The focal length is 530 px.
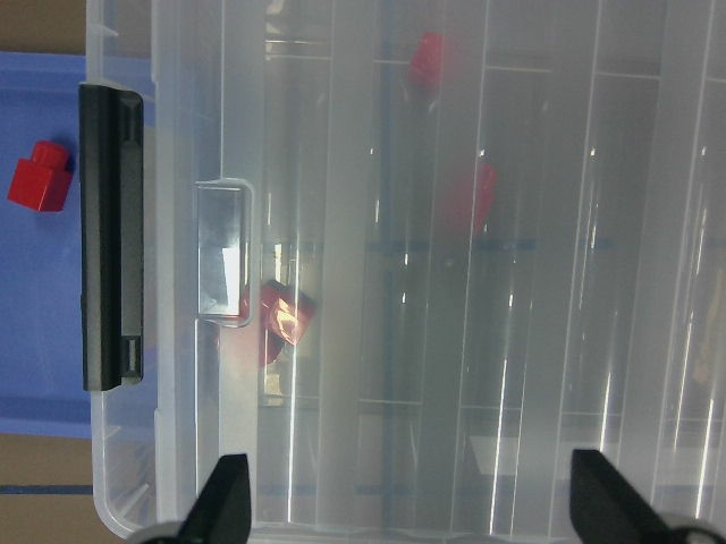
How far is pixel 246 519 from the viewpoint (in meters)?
0.142

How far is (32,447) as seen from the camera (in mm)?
494

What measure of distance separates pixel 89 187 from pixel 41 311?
24.7 cm

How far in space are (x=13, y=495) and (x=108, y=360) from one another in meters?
0.318

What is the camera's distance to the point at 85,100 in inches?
11.23

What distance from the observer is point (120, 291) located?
309 millimetres

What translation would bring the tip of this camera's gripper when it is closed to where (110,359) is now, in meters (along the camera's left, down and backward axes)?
(0.161, -0.007, -0.147)

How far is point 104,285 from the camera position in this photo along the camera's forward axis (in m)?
0.302

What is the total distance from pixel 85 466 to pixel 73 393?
0.072m

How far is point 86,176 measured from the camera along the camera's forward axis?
0.961ft

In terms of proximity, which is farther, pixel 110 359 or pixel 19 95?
pixel 19 95

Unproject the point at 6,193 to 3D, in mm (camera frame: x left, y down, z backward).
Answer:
(320, -72, -467)

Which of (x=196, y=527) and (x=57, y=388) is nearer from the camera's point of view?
(x=196, y=527)

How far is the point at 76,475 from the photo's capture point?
1.636 ft

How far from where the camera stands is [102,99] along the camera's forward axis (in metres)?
0.286

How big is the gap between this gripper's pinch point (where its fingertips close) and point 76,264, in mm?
421

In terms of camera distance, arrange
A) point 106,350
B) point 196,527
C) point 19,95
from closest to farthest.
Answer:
point 196,527, point 106,350, point 19,95

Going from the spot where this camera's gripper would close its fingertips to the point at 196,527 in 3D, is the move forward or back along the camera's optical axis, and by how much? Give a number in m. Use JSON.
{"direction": "back", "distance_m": 0.049}

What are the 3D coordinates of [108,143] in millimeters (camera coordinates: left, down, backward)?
(143, -73, -292)

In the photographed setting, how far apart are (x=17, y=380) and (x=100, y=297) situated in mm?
266

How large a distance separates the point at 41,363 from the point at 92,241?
257 millimetres

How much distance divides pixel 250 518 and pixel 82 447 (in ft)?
1.402

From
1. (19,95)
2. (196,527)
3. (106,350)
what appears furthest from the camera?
(19,95)

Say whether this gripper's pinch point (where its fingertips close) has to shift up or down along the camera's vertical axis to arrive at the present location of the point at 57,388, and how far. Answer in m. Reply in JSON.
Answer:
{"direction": "down", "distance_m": 0.049}

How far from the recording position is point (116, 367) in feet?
1.018

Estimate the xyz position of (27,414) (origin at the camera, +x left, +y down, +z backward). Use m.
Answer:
(0.312, 0.129, -0.483)

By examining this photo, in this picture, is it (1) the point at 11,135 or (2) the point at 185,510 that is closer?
(2) the point at 185,510
